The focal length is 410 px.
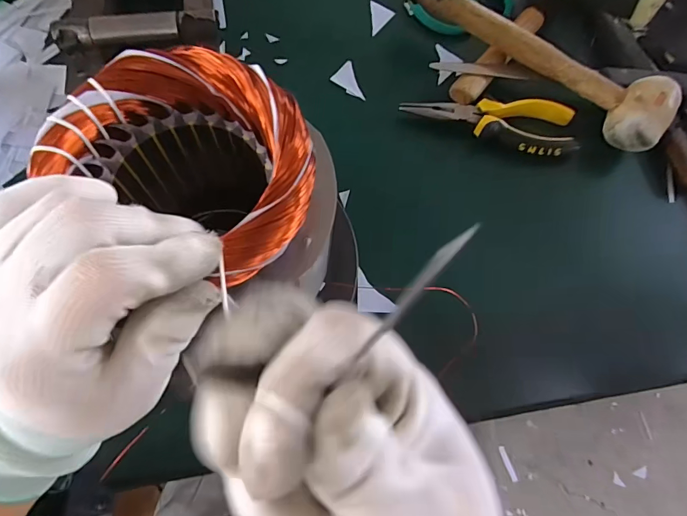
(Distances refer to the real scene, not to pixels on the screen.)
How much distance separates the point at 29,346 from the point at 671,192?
0.480 meters

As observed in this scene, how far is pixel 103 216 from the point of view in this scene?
141mm

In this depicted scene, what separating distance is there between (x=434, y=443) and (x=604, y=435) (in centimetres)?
123.1

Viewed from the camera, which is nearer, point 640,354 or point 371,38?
point 640,354

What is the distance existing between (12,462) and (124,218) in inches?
4.81

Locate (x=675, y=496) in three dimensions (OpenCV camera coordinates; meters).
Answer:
(0.847, 0.613, 1.108)

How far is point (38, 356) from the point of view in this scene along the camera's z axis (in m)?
0.124

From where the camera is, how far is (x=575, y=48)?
469 mm

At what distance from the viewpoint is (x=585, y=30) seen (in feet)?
1.502

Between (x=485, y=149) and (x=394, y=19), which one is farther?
(x=394, y=19)

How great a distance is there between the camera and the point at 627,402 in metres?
1.149

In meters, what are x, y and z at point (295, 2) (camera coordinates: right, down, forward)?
(-0.053, -0.272, 0.431)

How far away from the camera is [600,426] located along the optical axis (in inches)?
43.36

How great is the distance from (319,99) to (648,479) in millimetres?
1291

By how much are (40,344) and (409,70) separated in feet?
1.275

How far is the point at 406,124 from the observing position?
0.375 meters

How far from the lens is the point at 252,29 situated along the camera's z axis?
0.412m

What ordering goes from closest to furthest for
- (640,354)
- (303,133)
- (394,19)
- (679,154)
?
(303,133) → (640,354) → (679,154) → (394,19)

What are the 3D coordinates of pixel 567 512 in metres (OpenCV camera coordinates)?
(0.539, 0.619, 1.026)

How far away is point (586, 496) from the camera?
1.048 meters

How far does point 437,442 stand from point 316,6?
0.448 metres

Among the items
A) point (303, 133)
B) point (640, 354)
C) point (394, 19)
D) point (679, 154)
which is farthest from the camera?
point (394, 19)
